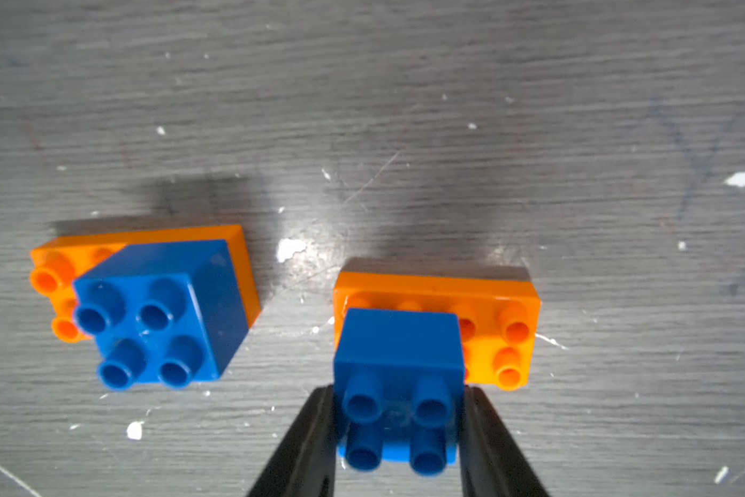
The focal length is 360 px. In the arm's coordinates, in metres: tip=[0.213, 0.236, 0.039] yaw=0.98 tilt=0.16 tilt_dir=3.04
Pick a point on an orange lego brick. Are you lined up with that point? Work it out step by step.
Orange lego brick: pixel (496, 308)
Where the gripper would land: (412, 403)
Gap right in the image ≈ 0.023 m
Gap up in the image ≈ 0.016 m
Image right, in the arm's axes = (cos(yaw), sin(yaw)) = (cos(0.98), sin(0.98)) = (0.557, 0.830)
Image up, in the arm's axes = (-sin(yaw), cos(yaw)) = (-0.830, 0.557)
Move = gap right × image right + gap up × image up = 0.023 × (0.557, 0.830) + 0.016 × (-0.830, 0.557) = (0.000, 0.028) m
New position = tip + move = (0.213, 0.236) + (0.000, 0.028) = (0.213, 0.264) m
Distance to move = √(0.000² + 0.028²) = 0.028 m
Lined up (within 0.02 m)? 0.028 ≥ 0.02, so no
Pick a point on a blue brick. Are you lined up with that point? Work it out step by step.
Blue brick: pixel (161, 310)
Where the gripper would land: (412, 403)
Gap right in the image ≈ -0.064 m
Gap up in the image ≈ 0.023 m
Image right, in the arm's axes = (cos(yaw), sin(yaw)) = (cos(0.98), sin(0.98)) = (0.557, 0.830)
Image up, in the arm's axes = (-sin(yaw), cos(yaw)) = (-0.830, 0.557)
Move = gap right × image right + gap up × image up = -0.064 × (0.557, 0.830) + 0.023 × (-0.830, 0.557) = (-0.055, -0.040) m
New position = tip + move = (0.213, 0.236) + (-0.055, -0.040) = (0.158, 0.196) m
Distance to move = √((-0.055)² + (-0.040)²) = 0.068 m
Lined up (within 0.02 m)? 0.068 ≥ 0.02, so no
